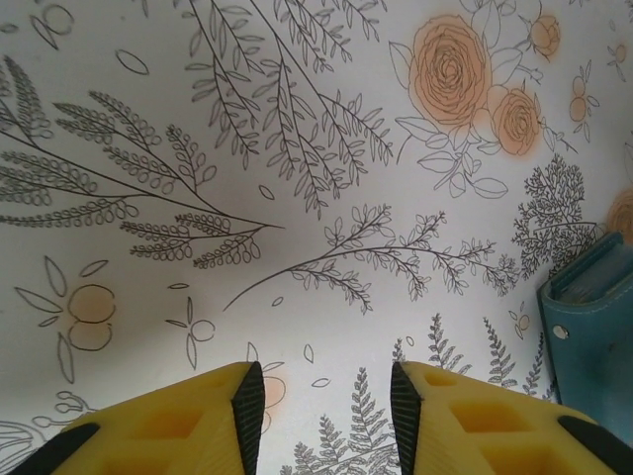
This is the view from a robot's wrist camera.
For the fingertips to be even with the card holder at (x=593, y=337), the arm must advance 6.1 centimetres.
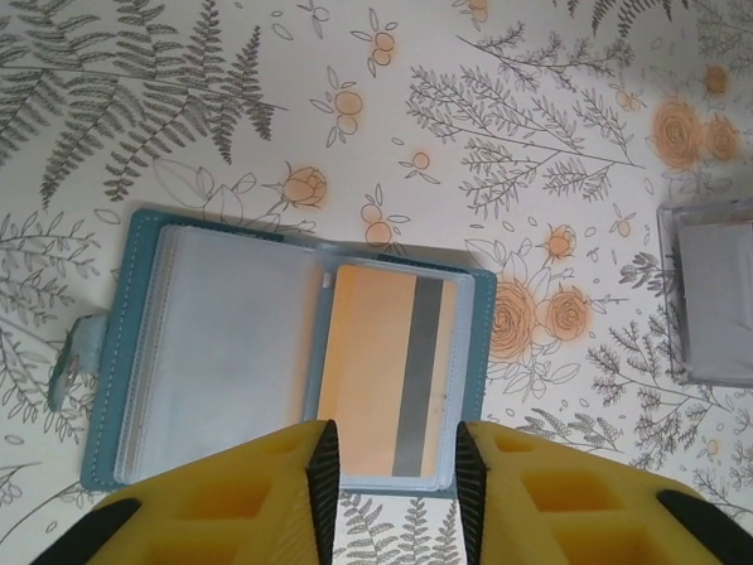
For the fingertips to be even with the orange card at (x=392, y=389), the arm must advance 9.5 centimetres.
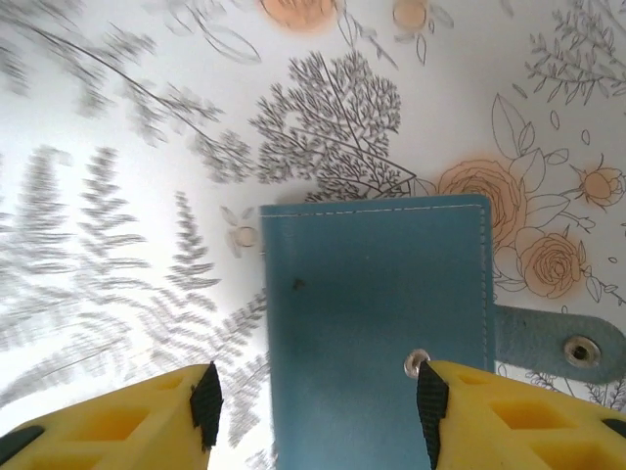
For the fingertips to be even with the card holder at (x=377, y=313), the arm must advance 3.0 centimetres.
